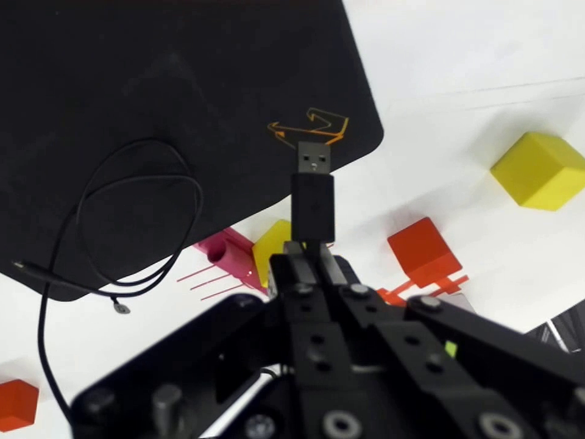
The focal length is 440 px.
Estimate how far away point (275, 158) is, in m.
0.37
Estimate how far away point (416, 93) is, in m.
0.35
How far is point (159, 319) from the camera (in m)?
0.55
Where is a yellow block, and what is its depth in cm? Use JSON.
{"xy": [543, 171], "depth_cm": 38.6}
